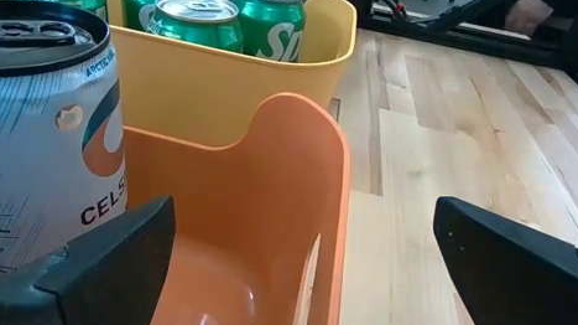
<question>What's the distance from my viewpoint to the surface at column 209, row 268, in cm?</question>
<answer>24.4</answer>
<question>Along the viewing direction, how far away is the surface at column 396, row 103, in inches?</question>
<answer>18.3</answer>
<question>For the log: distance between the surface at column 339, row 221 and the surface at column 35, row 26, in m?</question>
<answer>0.113</answer>
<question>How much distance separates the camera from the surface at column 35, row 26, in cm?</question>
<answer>11.8</answer>
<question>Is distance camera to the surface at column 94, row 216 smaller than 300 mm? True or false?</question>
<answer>True</answer>
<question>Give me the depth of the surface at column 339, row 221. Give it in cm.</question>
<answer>13.0</answer>
